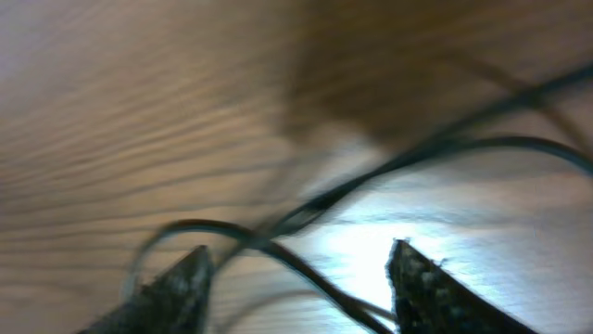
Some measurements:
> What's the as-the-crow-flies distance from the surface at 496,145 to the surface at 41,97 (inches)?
Approx. 10.3 in
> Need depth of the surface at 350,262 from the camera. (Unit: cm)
Approx. 15.0 cm
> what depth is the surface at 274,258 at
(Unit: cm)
Approx. 16.4 cm
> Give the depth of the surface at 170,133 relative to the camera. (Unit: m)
Approx. 0.169 m
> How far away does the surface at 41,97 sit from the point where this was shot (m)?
Approx. 0.197 m
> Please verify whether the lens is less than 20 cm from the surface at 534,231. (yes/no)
Yes
